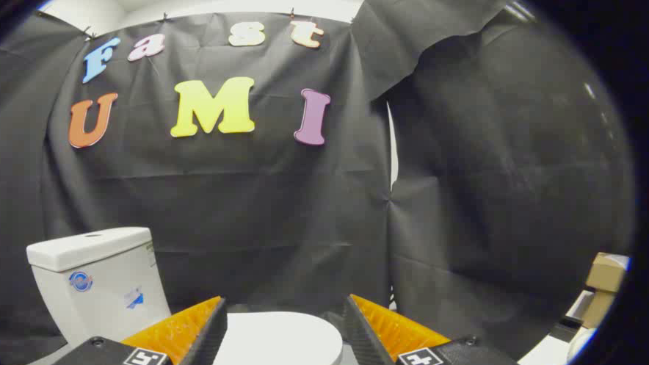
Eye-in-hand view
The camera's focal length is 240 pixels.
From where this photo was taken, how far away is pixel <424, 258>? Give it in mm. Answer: 876 mm
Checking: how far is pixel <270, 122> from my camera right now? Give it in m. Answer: 1.068 m
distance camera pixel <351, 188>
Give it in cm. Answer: 118.6 cm
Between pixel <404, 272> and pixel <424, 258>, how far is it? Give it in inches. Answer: 6.6 in
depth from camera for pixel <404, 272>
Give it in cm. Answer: 98.6 cm
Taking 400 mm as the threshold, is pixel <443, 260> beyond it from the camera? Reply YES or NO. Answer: YES
